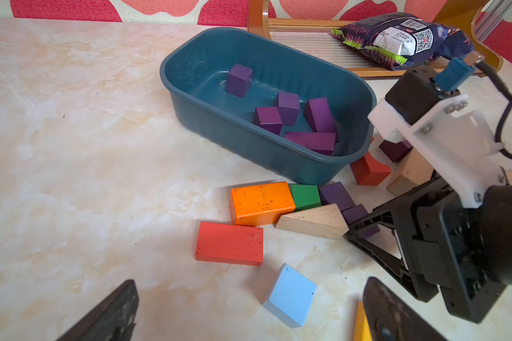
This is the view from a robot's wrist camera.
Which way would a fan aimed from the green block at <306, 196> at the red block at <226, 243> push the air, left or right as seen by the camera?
left

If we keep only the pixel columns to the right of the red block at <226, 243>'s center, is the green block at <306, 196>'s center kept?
yes

